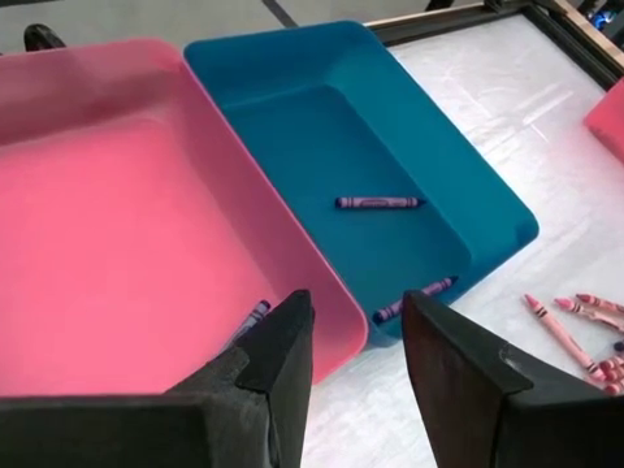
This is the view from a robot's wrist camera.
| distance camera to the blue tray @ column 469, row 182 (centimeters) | 37.3 |
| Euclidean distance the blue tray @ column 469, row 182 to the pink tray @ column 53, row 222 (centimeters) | 32.4 |
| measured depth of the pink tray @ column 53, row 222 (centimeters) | 26.7 |
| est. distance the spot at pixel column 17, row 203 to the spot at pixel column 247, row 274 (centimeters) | 15.1 |
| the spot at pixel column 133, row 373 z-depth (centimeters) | 23.8 |
